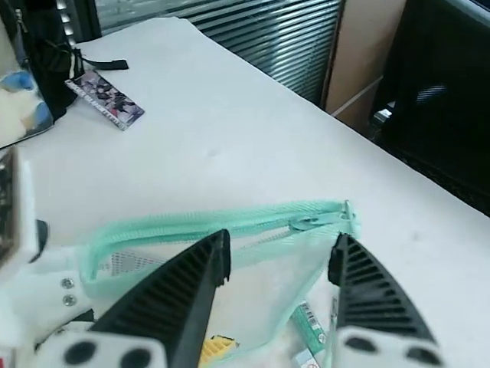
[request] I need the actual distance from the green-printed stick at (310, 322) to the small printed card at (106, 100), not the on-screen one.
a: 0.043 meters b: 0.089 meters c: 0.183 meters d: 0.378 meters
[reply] d
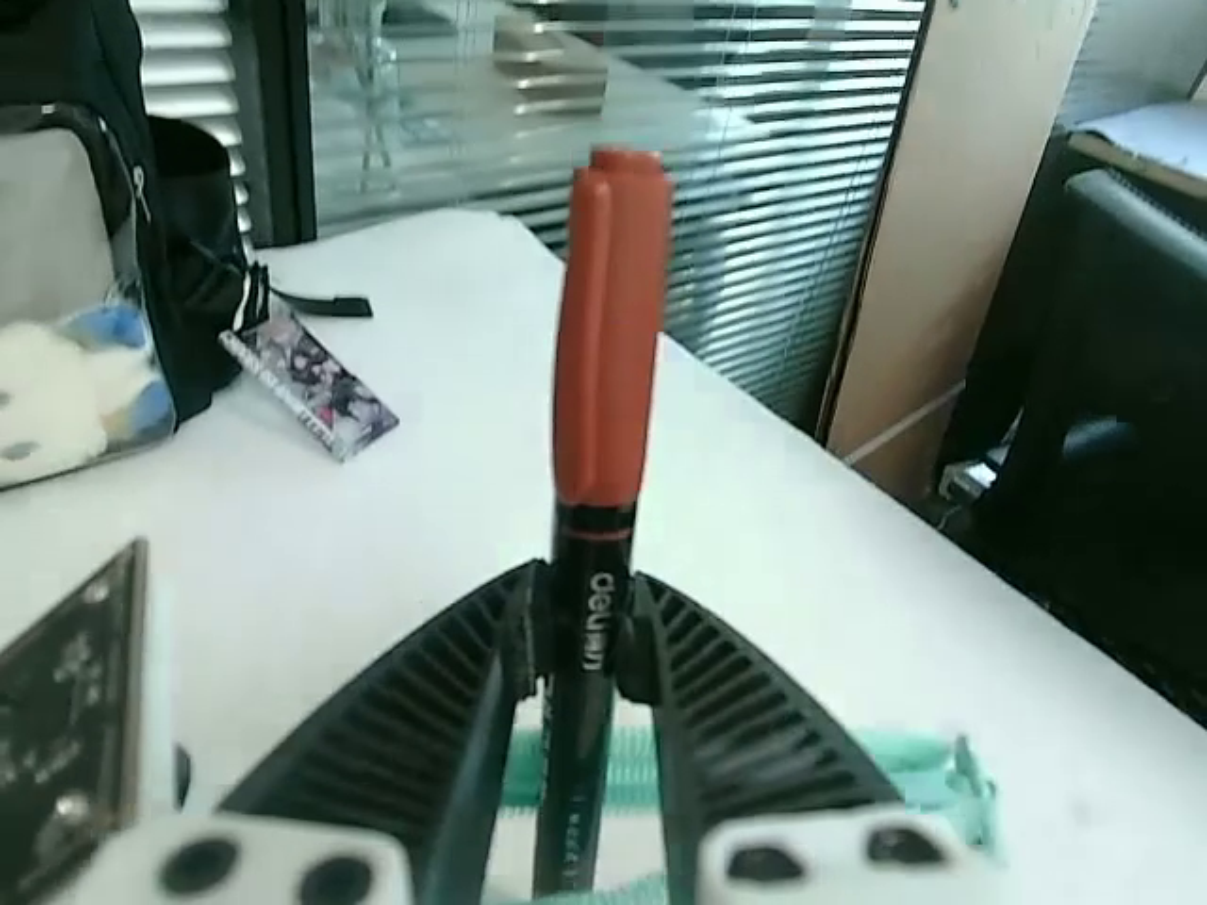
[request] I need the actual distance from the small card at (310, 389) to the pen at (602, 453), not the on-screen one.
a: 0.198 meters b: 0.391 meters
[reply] b
